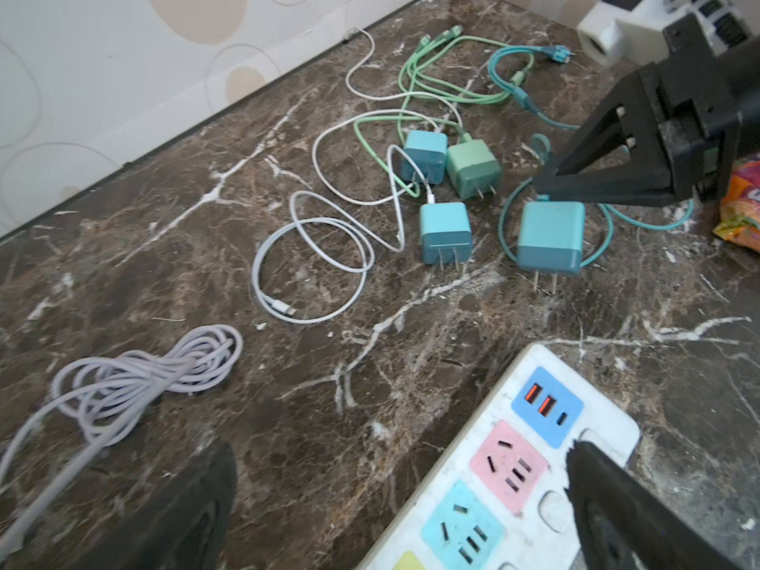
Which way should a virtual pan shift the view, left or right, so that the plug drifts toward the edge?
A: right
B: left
B
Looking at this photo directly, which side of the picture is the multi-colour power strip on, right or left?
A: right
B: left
A
